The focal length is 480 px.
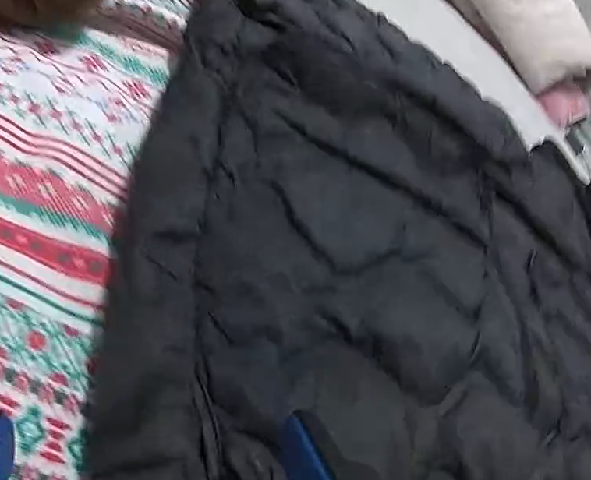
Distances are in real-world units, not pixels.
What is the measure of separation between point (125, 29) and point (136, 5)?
0.019 metres

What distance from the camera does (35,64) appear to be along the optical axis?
0.212 metres

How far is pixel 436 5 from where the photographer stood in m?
1.219

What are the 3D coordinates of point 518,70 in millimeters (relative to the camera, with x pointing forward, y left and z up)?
(1416, -784, 568)

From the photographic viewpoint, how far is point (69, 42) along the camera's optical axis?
24.1 cm

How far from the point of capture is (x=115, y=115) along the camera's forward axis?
0.229 meters

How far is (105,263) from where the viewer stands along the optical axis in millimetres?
177

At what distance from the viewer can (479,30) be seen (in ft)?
4.756

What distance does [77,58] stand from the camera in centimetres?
23.7

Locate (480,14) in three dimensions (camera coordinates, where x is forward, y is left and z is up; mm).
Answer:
(1418, -678, 757)

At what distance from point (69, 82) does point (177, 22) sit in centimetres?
10.4

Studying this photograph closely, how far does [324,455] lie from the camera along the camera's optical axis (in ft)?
0.298
